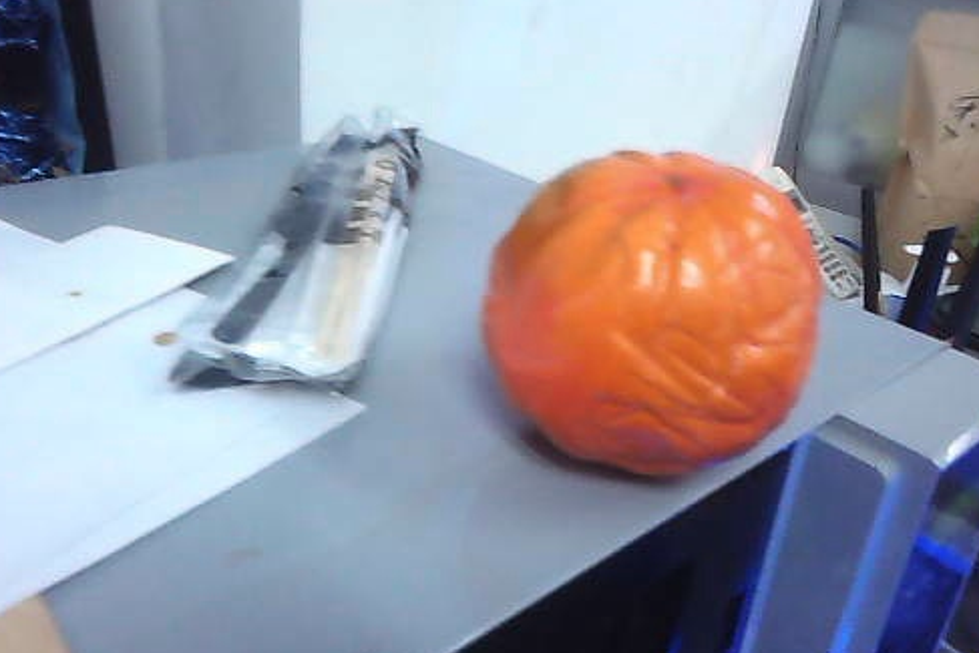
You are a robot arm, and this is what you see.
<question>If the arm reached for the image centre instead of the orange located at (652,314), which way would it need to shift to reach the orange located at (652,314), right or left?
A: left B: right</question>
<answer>B</answer>
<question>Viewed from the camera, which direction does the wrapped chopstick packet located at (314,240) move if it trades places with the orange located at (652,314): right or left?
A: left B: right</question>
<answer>B</answer>
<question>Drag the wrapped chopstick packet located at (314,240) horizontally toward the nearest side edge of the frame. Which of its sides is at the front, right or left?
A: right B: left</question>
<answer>B</answer>
